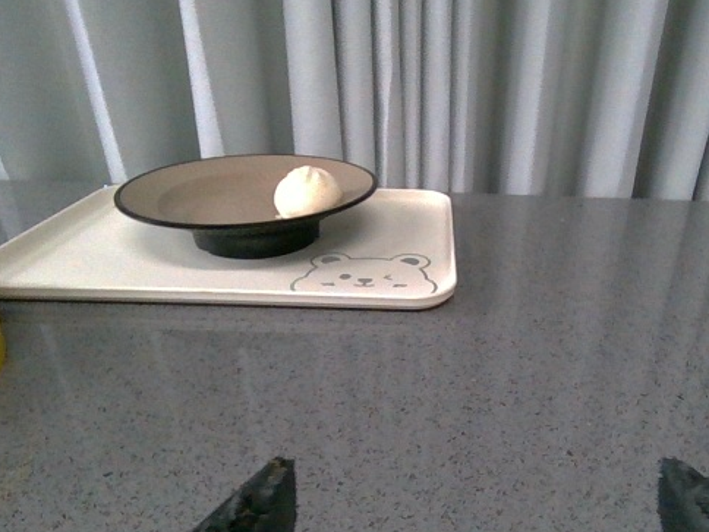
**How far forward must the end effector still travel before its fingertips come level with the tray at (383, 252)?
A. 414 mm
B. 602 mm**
A.

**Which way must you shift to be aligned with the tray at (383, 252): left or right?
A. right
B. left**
B.

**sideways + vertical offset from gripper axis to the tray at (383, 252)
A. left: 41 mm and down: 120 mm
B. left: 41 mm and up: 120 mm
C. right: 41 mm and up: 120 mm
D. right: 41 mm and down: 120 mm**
A.

